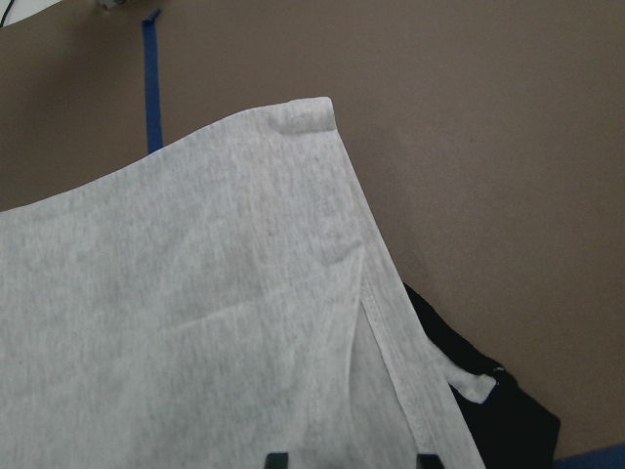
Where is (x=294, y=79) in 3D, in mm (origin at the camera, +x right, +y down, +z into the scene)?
(-13, -100, 294)

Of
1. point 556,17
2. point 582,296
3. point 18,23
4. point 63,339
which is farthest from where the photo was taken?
point 18,23

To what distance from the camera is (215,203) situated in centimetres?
23.8

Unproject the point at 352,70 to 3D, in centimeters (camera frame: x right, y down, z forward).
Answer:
(2.4, -10.4, 28.9)

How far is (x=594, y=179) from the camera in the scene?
0.742 feet

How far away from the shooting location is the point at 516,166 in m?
0.24

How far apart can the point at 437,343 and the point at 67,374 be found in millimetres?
175

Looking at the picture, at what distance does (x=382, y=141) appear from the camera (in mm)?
259

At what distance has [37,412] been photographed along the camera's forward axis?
8.35 inches

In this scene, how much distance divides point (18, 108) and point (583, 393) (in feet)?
1.27

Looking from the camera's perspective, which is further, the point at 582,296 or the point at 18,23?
the point at 18,23

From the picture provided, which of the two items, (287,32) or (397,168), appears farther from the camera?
(287,32)

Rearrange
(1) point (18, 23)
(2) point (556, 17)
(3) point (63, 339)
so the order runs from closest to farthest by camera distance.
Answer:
(3) point (63, 339) < (2) point (556, 17) < (1) point (18, 23)

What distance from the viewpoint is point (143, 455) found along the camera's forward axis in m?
0.19

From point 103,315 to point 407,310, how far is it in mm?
151

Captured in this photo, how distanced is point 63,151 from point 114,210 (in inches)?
3.10

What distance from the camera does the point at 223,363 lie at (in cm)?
20.1

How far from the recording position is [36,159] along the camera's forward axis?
29.9 cm

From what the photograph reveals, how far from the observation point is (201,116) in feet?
0.96

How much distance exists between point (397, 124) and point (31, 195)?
0.760 ft

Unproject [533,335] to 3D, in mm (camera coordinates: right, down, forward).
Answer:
(96, 45, 197)

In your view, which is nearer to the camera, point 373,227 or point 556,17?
point 373,227

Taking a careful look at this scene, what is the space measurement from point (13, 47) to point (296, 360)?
35.4 centimetres
